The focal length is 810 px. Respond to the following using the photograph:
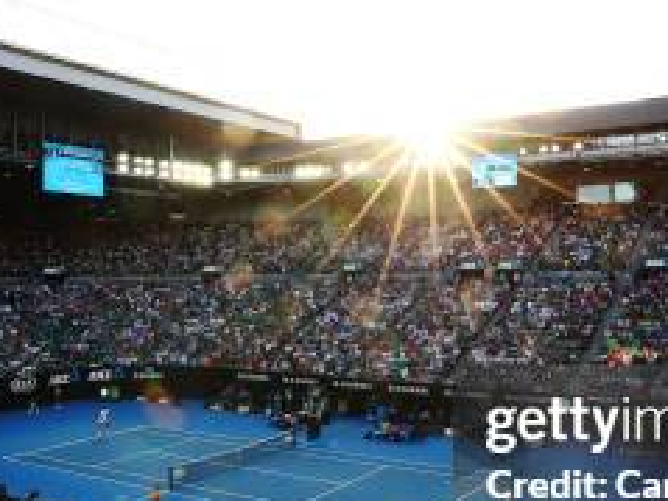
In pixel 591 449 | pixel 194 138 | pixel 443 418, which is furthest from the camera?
pixel 194 138

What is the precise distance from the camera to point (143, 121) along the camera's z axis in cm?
4460

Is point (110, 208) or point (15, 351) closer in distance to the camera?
point (15, 351)

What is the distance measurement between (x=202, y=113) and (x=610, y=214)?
23.2 metres

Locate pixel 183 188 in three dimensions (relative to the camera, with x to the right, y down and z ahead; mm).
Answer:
(-9903, -3980, 52427)

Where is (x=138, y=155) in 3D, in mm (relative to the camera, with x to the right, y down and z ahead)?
(-11291, -5431, 46121)

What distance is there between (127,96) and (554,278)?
23371mm

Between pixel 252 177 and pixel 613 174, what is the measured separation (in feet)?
71.3

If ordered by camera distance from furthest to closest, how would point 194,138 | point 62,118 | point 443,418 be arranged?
point 194,138 > point 62,118 > point 443,418

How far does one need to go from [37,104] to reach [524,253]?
87.0ft

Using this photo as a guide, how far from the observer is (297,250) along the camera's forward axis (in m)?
51.5

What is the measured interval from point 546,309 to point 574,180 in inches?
468

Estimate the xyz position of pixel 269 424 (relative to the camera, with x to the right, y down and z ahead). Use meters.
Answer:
(-2.85, 7.53, 35.06)

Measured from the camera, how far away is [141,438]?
32.5 meters

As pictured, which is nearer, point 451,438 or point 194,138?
point 451,438

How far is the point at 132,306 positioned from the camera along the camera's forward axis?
47.2 metres

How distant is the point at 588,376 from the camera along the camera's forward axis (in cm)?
3263

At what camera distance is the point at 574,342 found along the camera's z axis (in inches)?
1410

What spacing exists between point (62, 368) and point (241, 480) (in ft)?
55.4

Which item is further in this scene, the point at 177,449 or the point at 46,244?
the point at 46,244

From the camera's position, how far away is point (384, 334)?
40.4 metres

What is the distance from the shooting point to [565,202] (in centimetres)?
4780

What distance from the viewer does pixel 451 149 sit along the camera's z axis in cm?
4806
